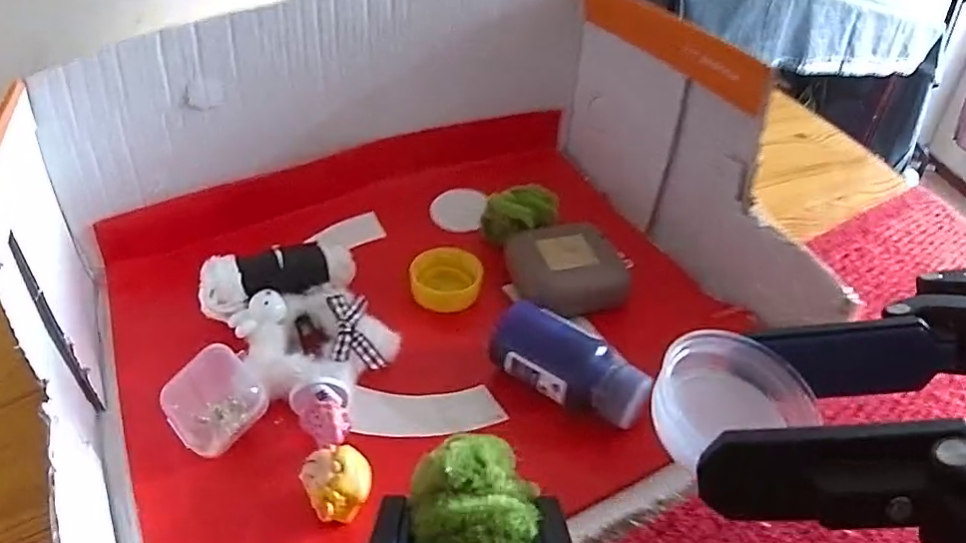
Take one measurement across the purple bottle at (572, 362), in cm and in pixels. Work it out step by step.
True size ≈ 2.7 cm
Opposite edges: (550, 399), (589, 335)
Size in the image = sqrt((589 - 550)^2 + (399 - 335)^2) = 75 px
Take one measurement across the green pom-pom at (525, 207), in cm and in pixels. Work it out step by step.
True size ≈ 3.7 cm
Opposite edges: (482, 226), (555, 195)
Size in the image = sqrt((555 - 482)^2 + (226 - 195)^2) = 79 px
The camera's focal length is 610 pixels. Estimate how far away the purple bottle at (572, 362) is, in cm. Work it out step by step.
Depth = focal length * true size / size in the image = 610 * 2.7 / 75 = 22.0 cm
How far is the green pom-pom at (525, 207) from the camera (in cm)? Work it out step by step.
Depth = focal length * true size / size in the image = 610 * 3.7 / 79 = 28.6 cm
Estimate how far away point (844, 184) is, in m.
0.392
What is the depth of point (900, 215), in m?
0.366
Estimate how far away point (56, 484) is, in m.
0.140
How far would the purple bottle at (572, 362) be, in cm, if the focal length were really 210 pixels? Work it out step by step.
Depth = focal length * true size / size in the image = 210 * 2.7 / 75 = 7.6 cm
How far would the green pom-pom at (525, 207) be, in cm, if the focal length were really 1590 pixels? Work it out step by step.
Depth = focal length * true size / size in the image = 1590 * 3.7 / 79 = 74.5 cm
